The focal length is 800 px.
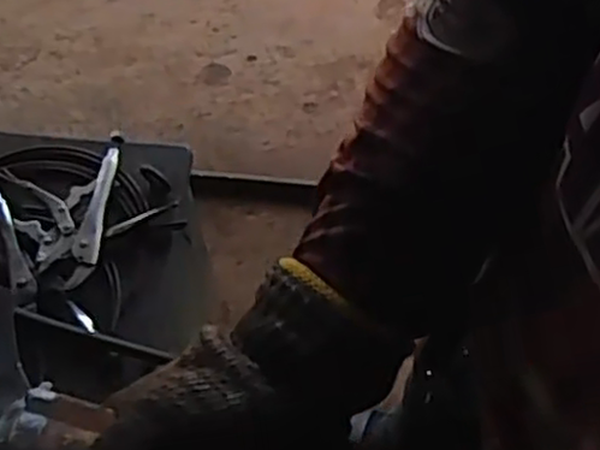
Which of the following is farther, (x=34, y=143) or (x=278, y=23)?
(x=278, y=23)

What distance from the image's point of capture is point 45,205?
85.8 centimetres

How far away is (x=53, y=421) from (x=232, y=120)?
1321 millimetres

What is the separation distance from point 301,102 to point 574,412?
54.25 inches

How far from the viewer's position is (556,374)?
30.8cm

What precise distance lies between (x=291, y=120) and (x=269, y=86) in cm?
9.4

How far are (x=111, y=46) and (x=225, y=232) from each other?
22.67 inches

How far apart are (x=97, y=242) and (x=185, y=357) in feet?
1.551

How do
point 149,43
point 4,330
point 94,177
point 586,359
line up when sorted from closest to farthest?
1. point 586,359
2. point 4,330
3. point 94,177
4. point 149,43

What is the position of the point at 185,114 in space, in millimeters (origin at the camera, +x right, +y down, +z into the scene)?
(-233, -225, 1620)

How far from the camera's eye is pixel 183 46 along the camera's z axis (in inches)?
68.95

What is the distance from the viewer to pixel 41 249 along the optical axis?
0.805m

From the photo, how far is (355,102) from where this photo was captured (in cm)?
163.0

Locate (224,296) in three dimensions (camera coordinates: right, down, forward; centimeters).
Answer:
(-13.3, 12.6, 139.9)

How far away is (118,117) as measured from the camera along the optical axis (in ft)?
5.346

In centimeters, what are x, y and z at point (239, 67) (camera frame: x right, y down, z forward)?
(-12.9, -33.5, 169.8)

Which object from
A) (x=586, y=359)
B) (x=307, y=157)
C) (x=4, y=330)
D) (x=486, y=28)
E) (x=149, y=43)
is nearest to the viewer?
(x=586, y=359)

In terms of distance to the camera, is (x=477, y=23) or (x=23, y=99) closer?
(x=477, y=23)

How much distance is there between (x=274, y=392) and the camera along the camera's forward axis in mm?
331

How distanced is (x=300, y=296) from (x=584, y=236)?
0.392ft

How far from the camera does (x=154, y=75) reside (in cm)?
168.6

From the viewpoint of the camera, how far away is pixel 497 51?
324 mm

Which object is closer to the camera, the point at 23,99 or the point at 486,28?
the point at 486,28
